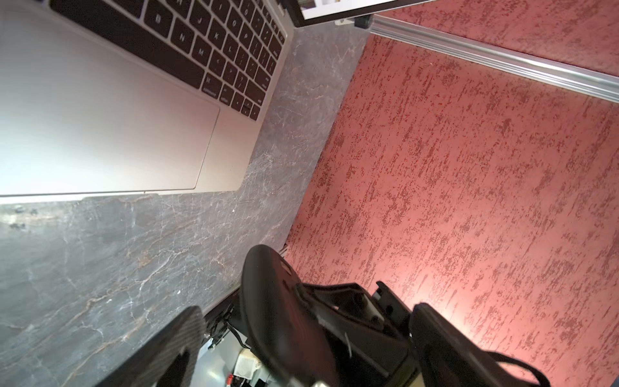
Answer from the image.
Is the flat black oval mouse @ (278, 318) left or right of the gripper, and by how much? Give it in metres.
0.013 left
